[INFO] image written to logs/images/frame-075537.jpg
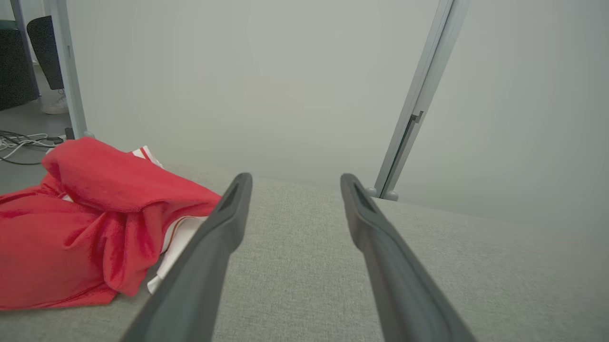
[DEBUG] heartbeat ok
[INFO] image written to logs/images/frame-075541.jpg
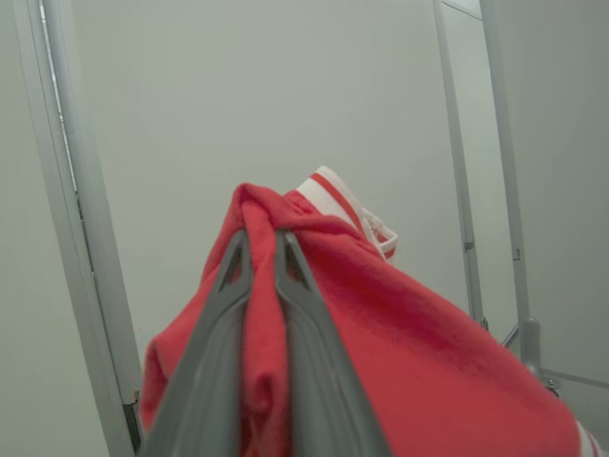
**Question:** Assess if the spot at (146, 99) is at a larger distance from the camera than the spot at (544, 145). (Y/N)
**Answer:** N.

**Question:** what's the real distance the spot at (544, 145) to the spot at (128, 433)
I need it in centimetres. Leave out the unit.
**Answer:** 98

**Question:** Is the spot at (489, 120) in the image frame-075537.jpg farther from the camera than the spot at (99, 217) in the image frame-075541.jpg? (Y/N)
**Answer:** Y.

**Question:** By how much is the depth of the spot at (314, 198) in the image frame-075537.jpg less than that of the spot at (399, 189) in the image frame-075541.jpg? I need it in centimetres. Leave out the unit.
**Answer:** 44

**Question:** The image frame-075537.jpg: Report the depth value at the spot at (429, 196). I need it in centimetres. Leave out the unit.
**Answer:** 74

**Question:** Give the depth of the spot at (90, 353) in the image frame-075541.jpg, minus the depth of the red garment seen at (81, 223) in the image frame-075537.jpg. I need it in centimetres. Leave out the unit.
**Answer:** 22

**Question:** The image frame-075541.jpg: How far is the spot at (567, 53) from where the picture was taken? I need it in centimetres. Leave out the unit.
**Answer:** 72

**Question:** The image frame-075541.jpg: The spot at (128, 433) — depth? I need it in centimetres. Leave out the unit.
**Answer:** 46

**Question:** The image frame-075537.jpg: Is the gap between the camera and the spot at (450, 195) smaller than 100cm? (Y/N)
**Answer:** Y.

